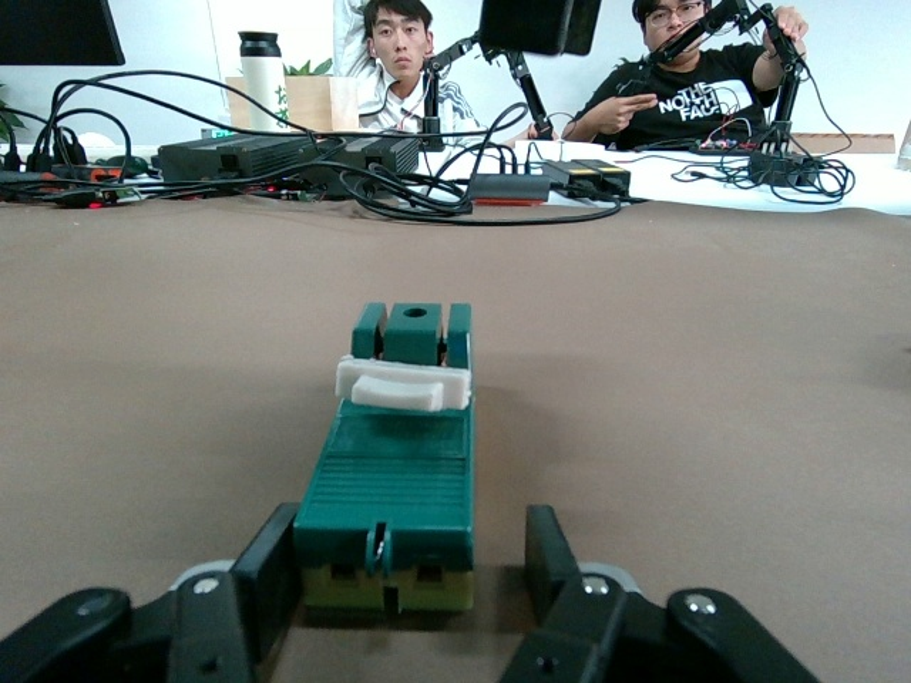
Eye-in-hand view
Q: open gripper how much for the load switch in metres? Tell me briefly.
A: About 0.043 m, judging by the image.
